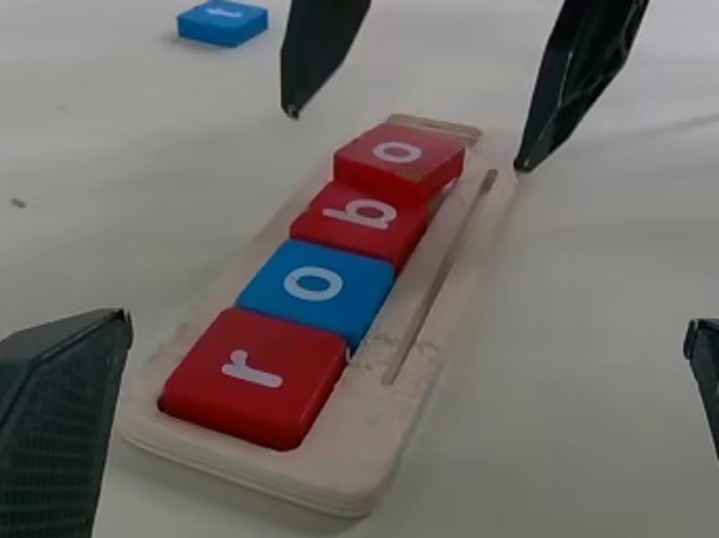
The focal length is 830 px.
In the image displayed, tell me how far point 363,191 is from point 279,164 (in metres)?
0.051

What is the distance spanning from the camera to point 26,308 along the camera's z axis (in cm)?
22.1

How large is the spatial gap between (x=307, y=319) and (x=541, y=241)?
0.307 feet

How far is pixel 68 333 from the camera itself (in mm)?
84

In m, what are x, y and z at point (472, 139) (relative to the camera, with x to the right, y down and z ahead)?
(0.040, -0.045, 0.292)

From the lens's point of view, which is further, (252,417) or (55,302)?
(55,302)

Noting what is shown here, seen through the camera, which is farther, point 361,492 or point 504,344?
point 504,344

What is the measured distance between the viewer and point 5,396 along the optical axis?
6.9 centimetres

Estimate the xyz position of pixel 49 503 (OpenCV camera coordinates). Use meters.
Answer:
(-0.029, 0.022, 0.076)

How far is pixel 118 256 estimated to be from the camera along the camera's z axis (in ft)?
0.790

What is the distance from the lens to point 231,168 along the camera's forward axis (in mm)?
284

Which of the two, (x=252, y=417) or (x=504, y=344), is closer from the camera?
(x=252, y=417)

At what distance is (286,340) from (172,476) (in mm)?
40

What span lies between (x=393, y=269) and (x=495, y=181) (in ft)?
0.228

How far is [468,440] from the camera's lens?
0.189 m

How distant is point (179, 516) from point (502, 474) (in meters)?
0.070

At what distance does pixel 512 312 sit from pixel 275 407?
0.084 metres

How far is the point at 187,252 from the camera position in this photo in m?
0.245

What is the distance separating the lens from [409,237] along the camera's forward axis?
0.231m

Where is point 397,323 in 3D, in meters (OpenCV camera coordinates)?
(0.010, 0.014, 0.211)

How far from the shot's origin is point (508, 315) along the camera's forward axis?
229 mm
